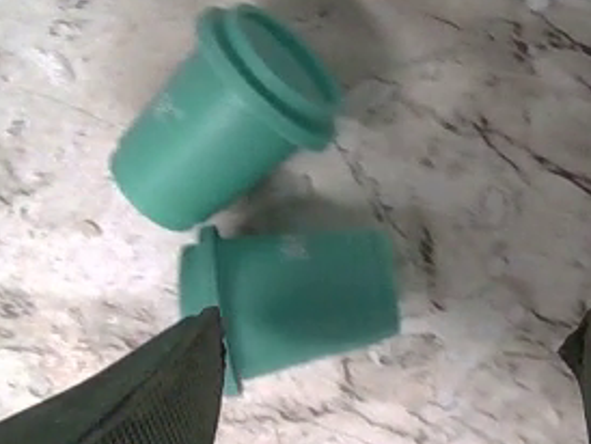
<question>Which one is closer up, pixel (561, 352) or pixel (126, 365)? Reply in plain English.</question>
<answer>Pixel (126, 365) is closer to the camera.</answer>
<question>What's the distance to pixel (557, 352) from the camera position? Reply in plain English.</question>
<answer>19.0 centimetres or so.</answer>
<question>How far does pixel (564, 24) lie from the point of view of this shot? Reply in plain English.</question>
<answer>About 18.3 centimetres from the camera.</answer>
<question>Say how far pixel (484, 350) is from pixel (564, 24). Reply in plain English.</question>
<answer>Estimated: 7.6 centimetres.</answer>
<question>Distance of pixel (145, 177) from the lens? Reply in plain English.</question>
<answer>Depth: 17.7 centimetres.</answer>
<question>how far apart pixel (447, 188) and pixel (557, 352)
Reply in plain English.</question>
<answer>Estimated: 4.6 centimetres.</answer>
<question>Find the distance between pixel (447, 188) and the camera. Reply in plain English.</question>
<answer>Roughly 19.1 centimetres from the viewpoint.</answer>
